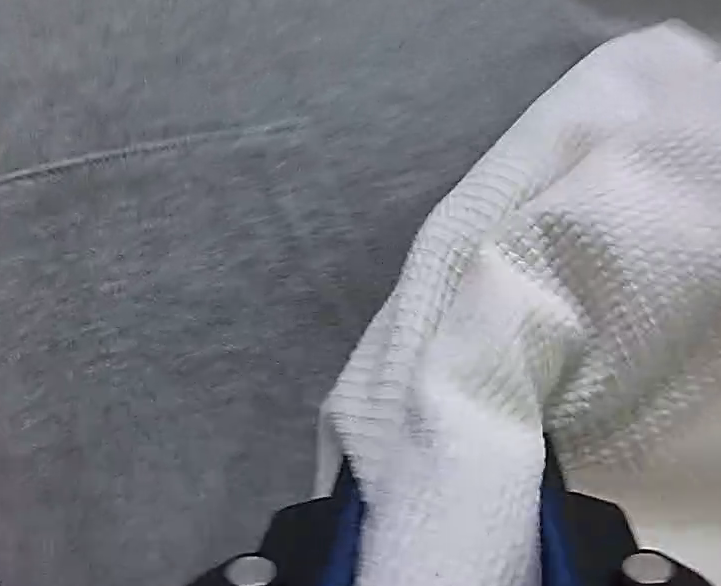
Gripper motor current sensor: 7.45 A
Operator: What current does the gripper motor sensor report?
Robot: The gripper motor sensor reports 7.45 A.
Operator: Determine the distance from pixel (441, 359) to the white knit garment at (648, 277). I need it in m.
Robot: approximately 0.043 m
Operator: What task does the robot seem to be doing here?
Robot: It seems to be picking up or moving a piece of fabric.
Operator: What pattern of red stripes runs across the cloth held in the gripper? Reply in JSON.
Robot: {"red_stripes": false, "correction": "The cloth in the gripper is plain white with a textured weave."}
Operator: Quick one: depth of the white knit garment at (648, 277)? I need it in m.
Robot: approximately 0.107 m
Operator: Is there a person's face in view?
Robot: No, there isn't.
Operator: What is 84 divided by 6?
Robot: It's 14.
